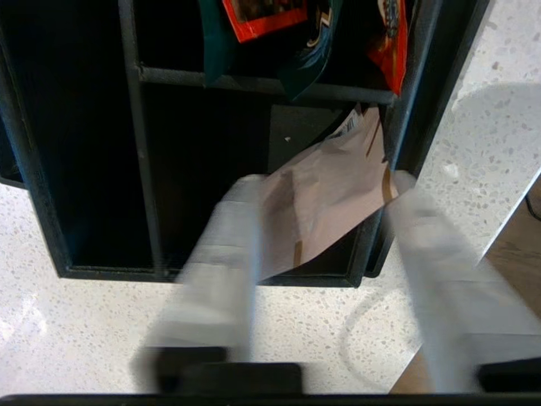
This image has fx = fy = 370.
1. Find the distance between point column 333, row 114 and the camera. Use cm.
About 17.3 centimeters.
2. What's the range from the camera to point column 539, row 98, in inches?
About 6.1 inches.
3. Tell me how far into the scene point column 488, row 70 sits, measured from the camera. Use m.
About 0.156 meters.
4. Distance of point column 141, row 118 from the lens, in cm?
About 11.6 centimeters.
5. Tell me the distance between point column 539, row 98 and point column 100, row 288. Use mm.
About 320 millimeters.
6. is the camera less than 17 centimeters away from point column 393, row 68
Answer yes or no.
Yes.
